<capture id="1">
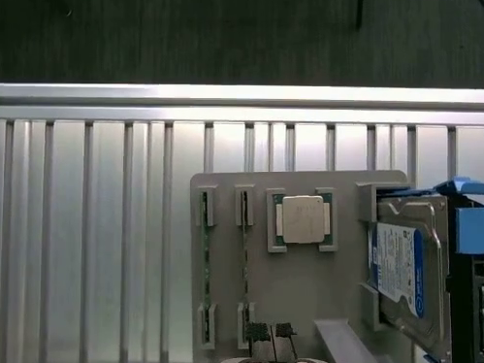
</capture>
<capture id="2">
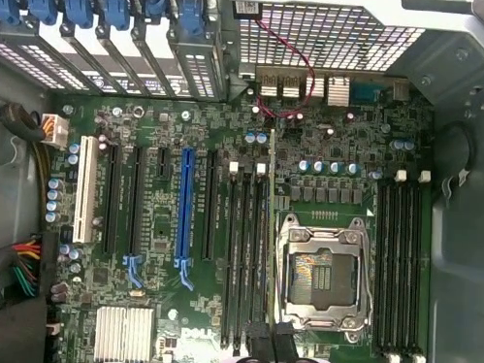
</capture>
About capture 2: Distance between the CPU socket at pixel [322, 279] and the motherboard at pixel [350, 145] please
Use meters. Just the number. 0.115
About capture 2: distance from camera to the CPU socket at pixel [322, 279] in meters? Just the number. 0.310
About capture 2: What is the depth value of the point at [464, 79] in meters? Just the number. 0.232
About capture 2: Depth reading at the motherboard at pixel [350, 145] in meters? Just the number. 0.323
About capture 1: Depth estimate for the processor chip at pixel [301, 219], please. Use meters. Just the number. 0.349
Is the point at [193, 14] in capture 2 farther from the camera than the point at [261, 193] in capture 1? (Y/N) N
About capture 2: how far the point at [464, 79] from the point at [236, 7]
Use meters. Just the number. 0.148
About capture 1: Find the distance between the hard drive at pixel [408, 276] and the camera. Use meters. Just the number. 0.263
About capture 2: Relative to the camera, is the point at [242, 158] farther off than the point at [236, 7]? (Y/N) Y
